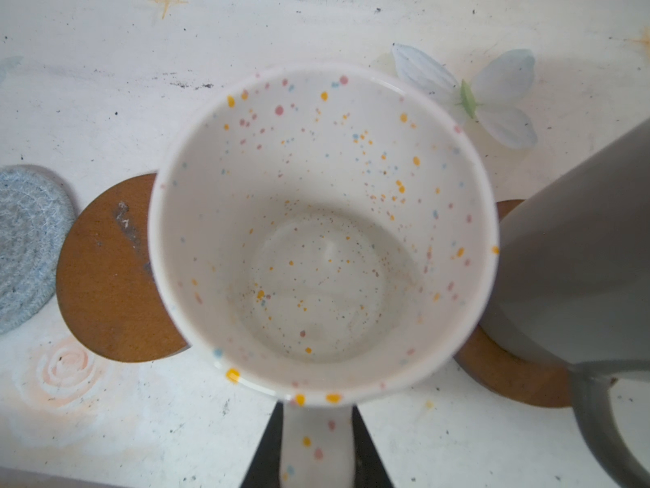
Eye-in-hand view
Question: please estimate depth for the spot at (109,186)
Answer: 18.7 centimetres

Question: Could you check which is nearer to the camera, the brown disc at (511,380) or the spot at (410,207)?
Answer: The spot at (410,207)

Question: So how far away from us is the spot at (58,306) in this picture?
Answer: 16.3 centimetres

